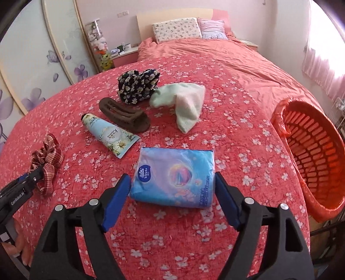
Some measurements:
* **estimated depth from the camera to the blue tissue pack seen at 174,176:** 10 centimeters
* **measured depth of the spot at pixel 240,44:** 128 centimeters
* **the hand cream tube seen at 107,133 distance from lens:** 16 centimeters
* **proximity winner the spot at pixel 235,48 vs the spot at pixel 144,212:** the spot at pixel 144,212
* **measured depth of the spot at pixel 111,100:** 20 centimeters
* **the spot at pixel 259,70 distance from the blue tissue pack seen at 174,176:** 114 centimeters
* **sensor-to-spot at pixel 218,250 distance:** 8 centimeters
